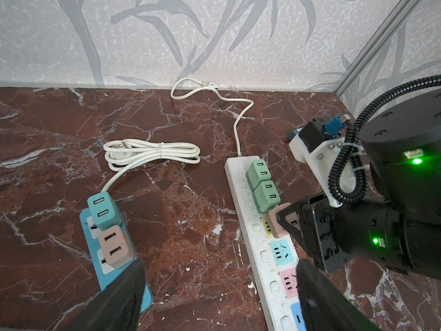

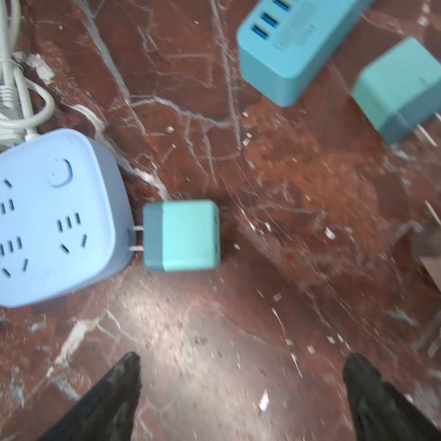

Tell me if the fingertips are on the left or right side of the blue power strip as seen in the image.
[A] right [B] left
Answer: B
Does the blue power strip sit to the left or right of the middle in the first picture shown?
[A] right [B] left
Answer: B
